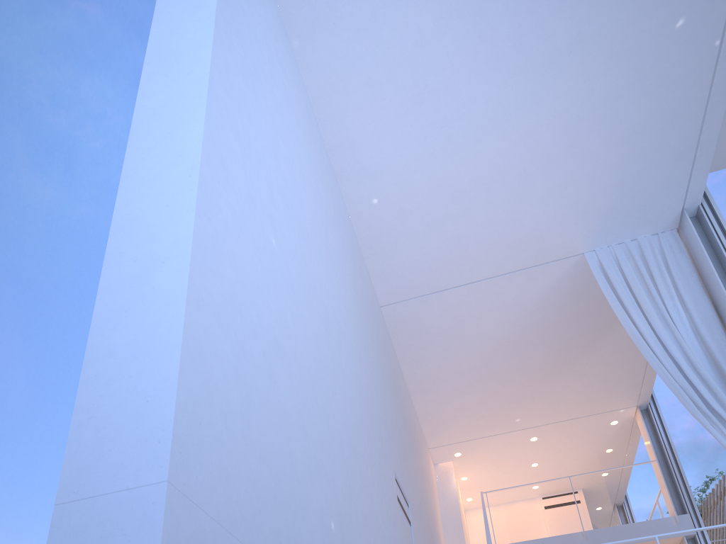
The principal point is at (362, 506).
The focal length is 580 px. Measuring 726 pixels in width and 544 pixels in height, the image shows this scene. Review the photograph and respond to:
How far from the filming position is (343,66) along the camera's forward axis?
2465 mm

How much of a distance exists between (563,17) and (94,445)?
2.68 m

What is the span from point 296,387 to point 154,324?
0.57 metres

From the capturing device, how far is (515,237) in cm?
327

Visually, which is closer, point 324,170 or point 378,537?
point 378,537

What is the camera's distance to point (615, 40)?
244 centimetres

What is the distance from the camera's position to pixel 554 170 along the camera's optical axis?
2.93 m

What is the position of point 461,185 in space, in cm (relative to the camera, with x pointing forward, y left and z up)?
(297, -50, 164)

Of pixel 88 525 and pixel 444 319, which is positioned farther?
pixel 444 319

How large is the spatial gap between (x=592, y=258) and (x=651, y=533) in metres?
2.05

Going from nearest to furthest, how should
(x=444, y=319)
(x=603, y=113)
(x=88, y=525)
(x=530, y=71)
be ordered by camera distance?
(x=88, y=525) < (x=530, y=71) < (x=603, y=113) < (x=444, y=319)

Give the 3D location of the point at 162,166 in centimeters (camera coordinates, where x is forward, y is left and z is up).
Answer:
(121, 42, 71)

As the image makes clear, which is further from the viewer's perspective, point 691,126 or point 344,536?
point 691,126

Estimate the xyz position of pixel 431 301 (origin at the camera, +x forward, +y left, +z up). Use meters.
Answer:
(3.64, -0.43, 1.28)

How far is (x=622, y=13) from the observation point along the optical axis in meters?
2.36

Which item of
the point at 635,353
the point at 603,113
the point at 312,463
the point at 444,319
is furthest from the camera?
the point at 635,353

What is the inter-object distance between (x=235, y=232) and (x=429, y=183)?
2.04 meters

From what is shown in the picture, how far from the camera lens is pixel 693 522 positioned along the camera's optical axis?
4.26m

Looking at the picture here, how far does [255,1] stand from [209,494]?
1.90 meters

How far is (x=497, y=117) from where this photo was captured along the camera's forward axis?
269cm

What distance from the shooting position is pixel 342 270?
2572 mm

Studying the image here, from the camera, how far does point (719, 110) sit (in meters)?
2.73

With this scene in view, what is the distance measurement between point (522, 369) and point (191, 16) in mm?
3220
